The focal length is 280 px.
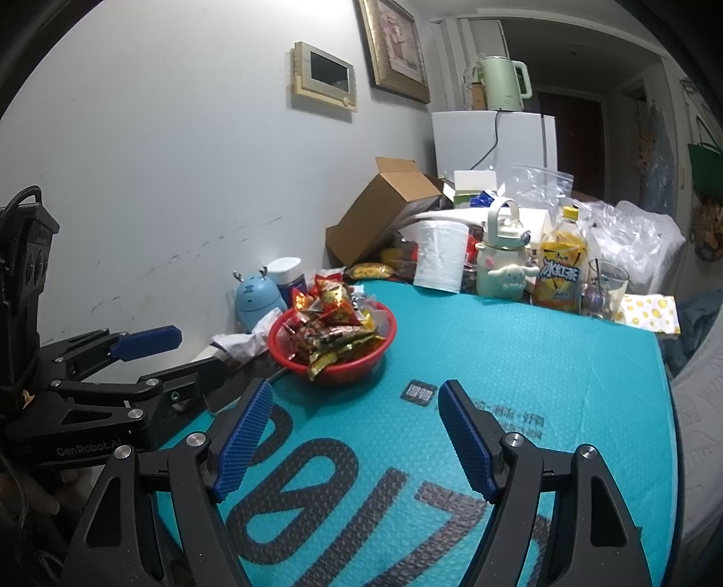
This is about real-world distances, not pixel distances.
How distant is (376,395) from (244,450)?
0.894 feet

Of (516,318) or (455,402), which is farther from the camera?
(516,318)

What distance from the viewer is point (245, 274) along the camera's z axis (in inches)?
19.40

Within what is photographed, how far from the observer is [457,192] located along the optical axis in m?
0.69

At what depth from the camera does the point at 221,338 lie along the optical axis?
390 mm

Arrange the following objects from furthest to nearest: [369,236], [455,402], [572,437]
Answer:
[369,236] → [572,437] → [455,402]

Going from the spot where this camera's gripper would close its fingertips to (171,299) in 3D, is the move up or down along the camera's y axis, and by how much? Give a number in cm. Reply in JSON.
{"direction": "up", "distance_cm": 5.1}

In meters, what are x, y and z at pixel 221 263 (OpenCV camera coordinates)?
(-0.235, -0.079, 0.444)

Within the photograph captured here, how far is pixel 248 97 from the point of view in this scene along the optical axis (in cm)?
38.8

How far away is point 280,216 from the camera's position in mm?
536

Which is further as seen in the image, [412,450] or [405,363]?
[405,363]

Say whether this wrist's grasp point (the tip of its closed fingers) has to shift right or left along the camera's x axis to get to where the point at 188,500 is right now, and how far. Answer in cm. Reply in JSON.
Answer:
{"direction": "left", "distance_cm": 4.3}

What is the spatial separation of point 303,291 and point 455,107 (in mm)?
1546

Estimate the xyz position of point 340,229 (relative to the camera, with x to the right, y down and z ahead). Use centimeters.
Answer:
(-3.3, -18.2, 62.2)

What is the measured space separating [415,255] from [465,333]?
25.0cm

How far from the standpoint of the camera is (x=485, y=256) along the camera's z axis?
1.448ft

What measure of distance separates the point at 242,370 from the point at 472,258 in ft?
1.55

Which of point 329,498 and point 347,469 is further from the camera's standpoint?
point 347,469

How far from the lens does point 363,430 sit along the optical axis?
296 millimetres

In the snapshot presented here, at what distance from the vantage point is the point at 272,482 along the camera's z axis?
0.24 meters

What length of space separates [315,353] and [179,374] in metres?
0.19

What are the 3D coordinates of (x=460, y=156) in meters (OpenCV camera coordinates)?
(0.414, -0.599, 0.929)

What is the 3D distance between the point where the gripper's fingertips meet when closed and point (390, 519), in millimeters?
174

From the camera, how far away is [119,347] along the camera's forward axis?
142 millimetres

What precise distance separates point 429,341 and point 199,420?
359 mm

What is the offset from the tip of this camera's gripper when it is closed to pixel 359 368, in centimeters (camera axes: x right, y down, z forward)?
(0.4, 3.6, 20.4)

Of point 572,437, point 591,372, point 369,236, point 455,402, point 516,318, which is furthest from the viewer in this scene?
point 369,236
